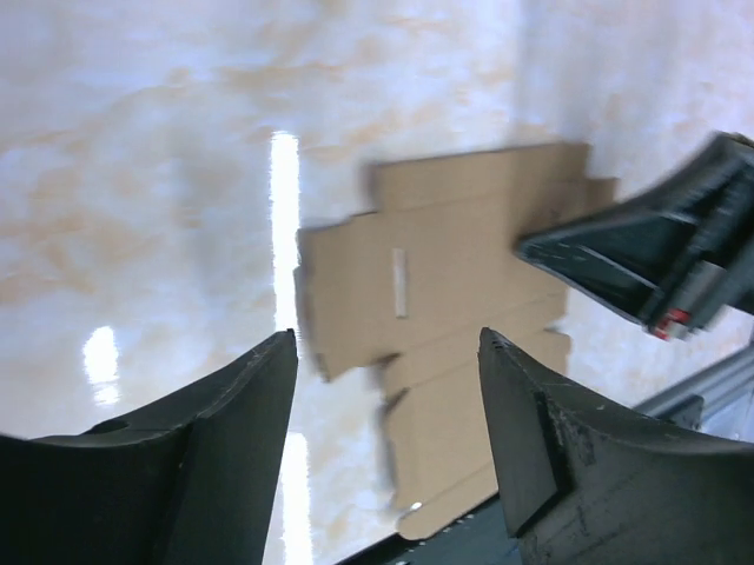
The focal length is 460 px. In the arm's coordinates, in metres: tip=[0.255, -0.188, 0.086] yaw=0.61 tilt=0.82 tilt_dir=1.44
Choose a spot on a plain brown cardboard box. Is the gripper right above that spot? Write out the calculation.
Plain brown cardboard box: at (404, 281)
Going straight down, the gripper lands at: (288, 284)
Gap right in the picture ≈ 0.066 m
Gap up in the picture ≈ -0.011 m
Picture right, in the arm's axes = (cos(yaw), sin(yaw)) = (cos(0.61), sin(0.61)) = (0.820, 0.573)
Picture up, in the arm's axes = (-sin(yaw), cos(yaw)) = (-0.573, 0.820)
Move = gap right × picture right + gap up × picture up = 0.066 × (0.820, 0.573) + (-0.011) × (-0.573, 0.820) = (0.060, 0.029) m
New position = tip + move = (0.255, -0.188) + (0.060, 0.029) = (0.315, -0.159) m
Length of the move = √(0.060² + 0.029²) = 0.067 m
Lined up (within 0.02 m)? 0.067 ≥ 0.02, so no
